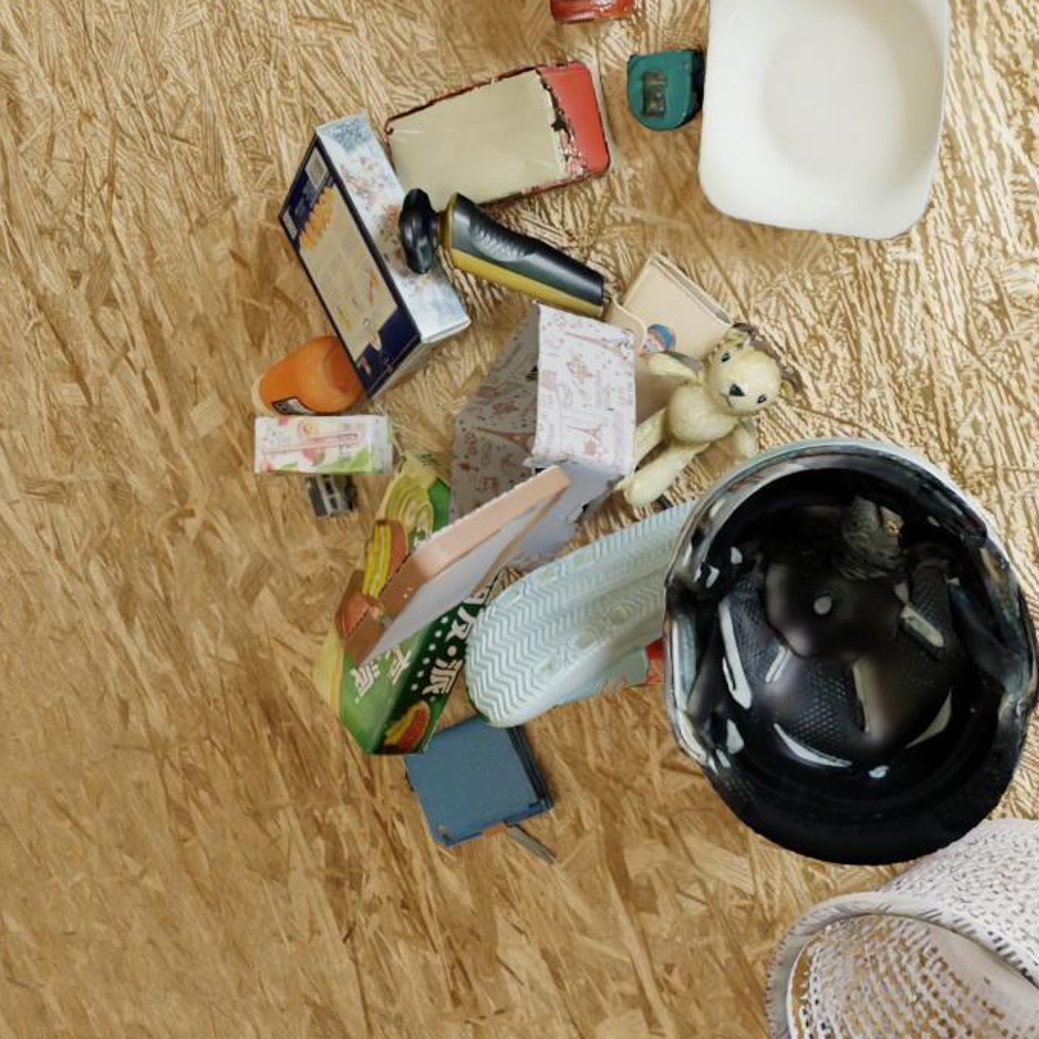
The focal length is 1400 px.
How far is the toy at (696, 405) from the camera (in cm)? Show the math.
Endpoints: (635, 458), (796, 382)
True span ≈ 12.5 cm
Apparent span = √((796 − 635)² + (458 − 382)²) = 178 px
Depth = focal length × true span / apparent span = 1400 × 12.5 / 178 = 98.3 cm
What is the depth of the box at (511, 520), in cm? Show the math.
Endpoints: (615, 327), (361, 666)
True span ≈ 30.0 cm
Apparent span = √((615 − 361)² + (666 − 327)²) = 424 px
Depth = focal length × true span / apparent span = 1400 × 30.0 / 424 = 99.1 cm
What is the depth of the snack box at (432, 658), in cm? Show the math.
Endpoints: (446, 472), (343, 724)
True span ≈ 22.9 cm
Apparent span = √((446 − 343)² + (724 − 472)²) = 272 px
Depth = focal length × true span / apparent span = 1400 × 22.9 / 272 = 117.9 cm
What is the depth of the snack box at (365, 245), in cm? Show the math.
Endpoints: (311, 140), (421, 362)
True span ≈ 19.9 cm
Apparent span = √((421 − 311)² + (362 − 140)²) = 248 px
Depth = focal length × true span / apparent span = 1400 × 19.9 / 248 = 112.3 cm
